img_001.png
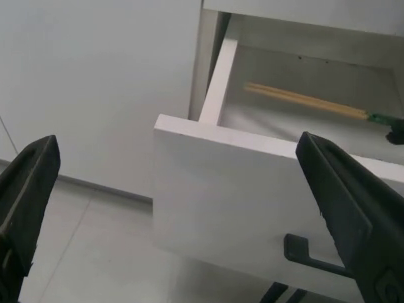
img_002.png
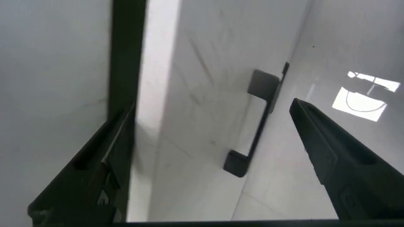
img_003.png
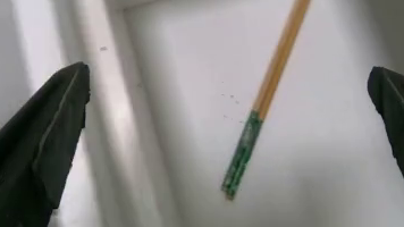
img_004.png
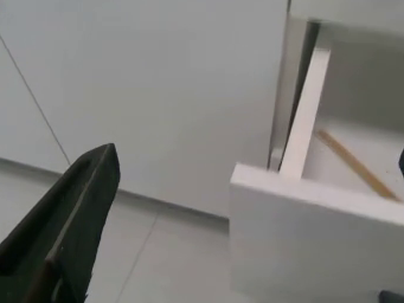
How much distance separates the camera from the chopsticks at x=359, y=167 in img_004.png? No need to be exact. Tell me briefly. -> 450 millimetres.
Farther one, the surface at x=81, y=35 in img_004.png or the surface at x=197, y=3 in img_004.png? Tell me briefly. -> The more distant is the surface at x=81, y=35 in img_004.png.
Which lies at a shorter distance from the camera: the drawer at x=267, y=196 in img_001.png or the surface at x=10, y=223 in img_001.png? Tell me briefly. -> The surface at x=10, y=223 in img_001.png, I think.
